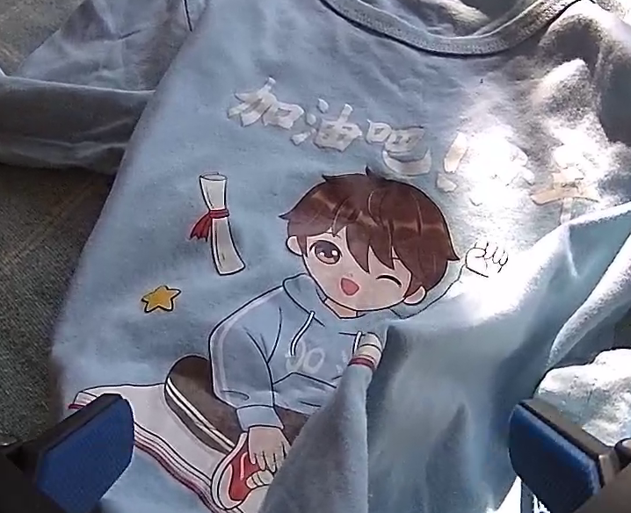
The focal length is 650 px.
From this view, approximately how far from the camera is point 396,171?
0.271 metres

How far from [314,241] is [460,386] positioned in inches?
3.27

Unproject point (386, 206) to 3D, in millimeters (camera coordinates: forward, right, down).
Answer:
(260, 28, -20)

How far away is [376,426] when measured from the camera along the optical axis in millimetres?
168

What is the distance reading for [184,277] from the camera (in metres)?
0.222

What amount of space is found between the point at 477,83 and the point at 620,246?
0.117m

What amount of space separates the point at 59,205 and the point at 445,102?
0.605 ft

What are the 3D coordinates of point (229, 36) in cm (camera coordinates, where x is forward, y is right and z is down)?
(29.7, -4.1, -10.4)

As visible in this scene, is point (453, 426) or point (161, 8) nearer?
point (453, 426)

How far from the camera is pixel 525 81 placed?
0.296 m

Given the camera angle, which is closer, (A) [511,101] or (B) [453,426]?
(B) [453,426]

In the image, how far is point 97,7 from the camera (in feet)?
1.092

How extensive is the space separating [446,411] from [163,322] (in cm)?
9.4

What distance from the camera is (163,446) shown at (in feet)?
0.605

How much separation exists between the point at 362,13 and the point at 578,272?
184 mm

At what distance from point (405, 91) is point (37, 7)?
9.07 inches

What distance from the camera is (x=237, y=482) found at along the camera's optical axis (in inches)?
7.08

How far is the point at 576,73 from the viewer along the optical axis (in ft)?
0.922

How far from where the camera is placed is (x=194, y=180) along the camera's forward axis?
246 millimetres

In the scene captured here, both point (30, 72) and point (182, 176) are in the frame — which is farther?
point (30, 72)

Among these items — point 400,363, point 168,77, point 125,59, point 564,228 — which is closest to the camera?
point 400,363

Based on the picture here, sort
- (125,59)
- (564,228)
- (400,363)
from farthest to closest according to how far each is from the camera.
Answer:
(125,59) > (564,228) > (400,363)

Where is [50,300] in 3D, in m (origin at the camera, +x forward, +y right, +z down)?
(0.260, -0.112, 0.019)
